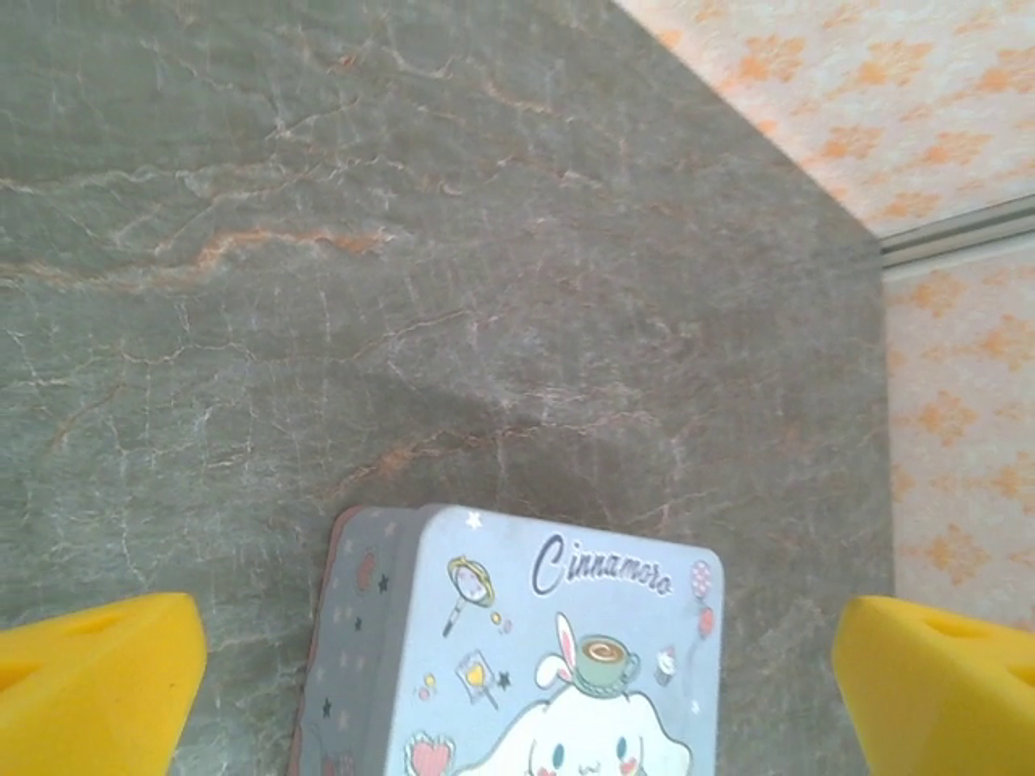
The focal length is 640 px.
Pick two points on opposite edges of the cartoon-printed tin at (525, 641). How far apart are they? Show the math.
Real size ≈ 18.2 cm
Edges: (314, 641), (720, 641)
Size in the image = 720 − 314 = 406 px
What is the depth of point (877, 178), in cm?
62.9
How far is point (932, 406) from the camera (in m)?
0.677
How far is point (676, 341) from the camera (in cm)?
43.4
